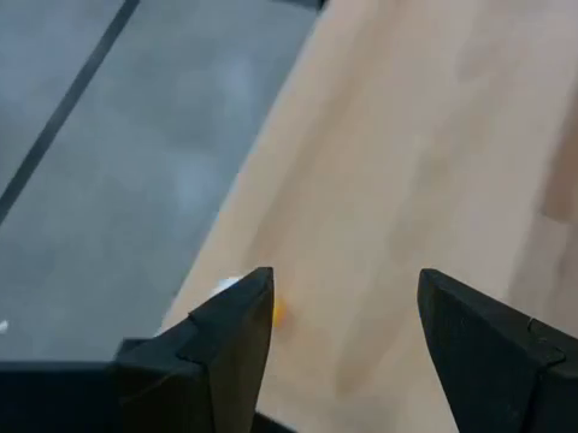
Estimate depth: the spot at pixel (x=261, y=225). Answer: ~26.9 cm.
Give me the range from the camera to the spot at pixel (x=127, y=264). Answer: ~137.6 cm.
How far is it from the spot at pixel (x=0, y=283) over to the spot at pixel (x=572, y=371)? Answer: ~178.0 cm.
From the spot at pixel (x=411, y=403), how far is the spot at pixel (x=127, y=264)? Answer: ~131.4 cm.
Give me the range from the camera to the spot at pixel (x=367, y=141). Answer: ~27.1 cm.
the depth at the spot at pixel (x=155, y=188)? Answer: ~144.3 cm.
